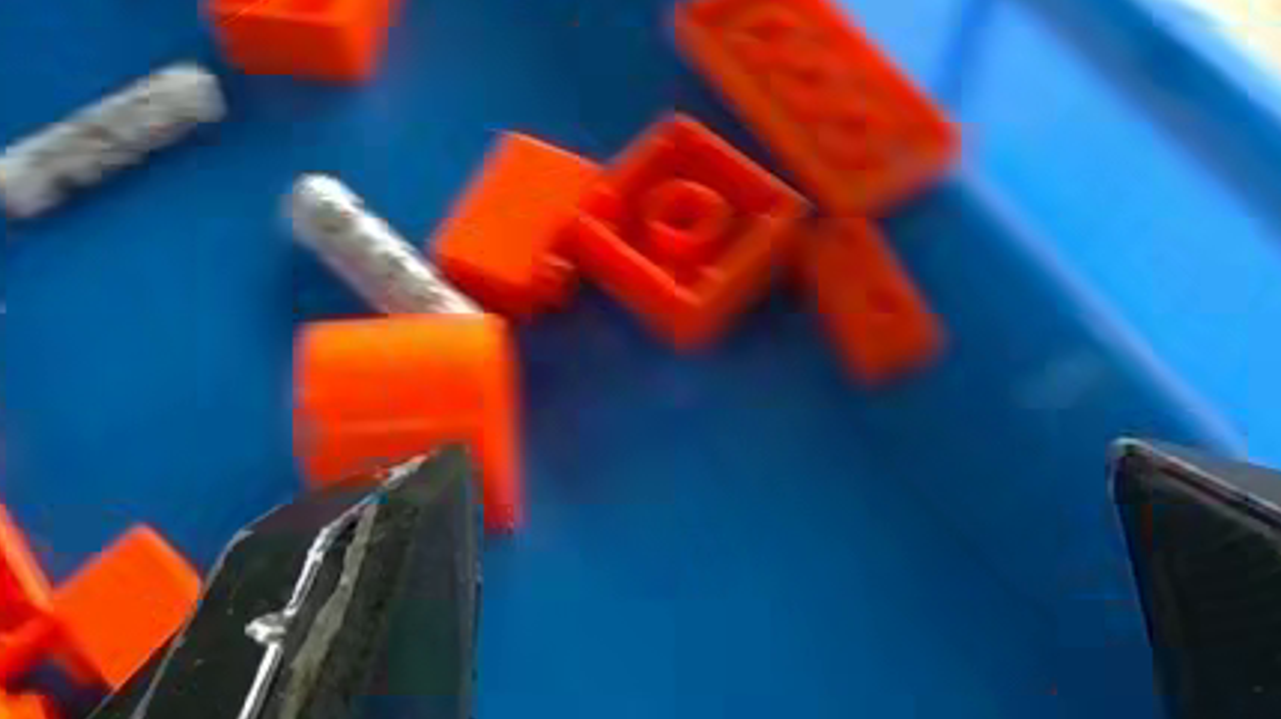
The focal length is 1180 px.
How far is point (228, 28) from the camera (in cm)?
24.3
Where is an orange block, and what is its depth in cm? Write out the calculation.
Position in the image: (392, 389)
Edges: (294, 422), (518, 422)
Size in pixels = 518 - 294 = 224 px
Actual size ≈ 3.5 cm
Depth = focal length × actual size / size in pixels = 1180 × 3.5 / 224 = 18.4 cm
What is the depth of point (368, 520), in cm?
7.8
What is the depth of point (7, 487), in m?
0.206
